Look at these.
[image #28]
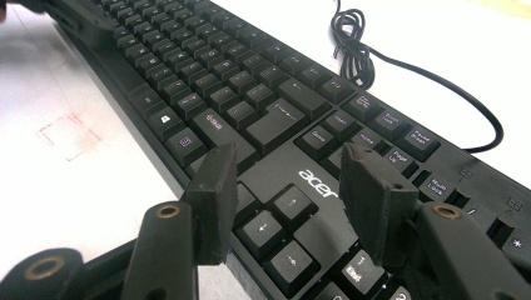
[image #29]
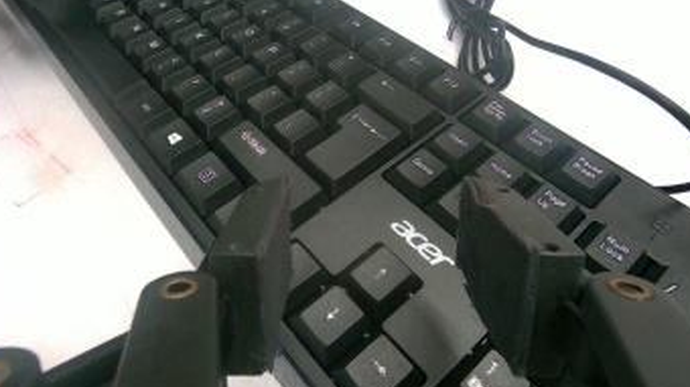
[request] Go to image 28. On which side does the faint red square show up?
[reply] Left.
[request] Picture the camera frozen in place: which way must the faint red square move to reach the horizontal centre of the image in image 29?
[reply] Right.
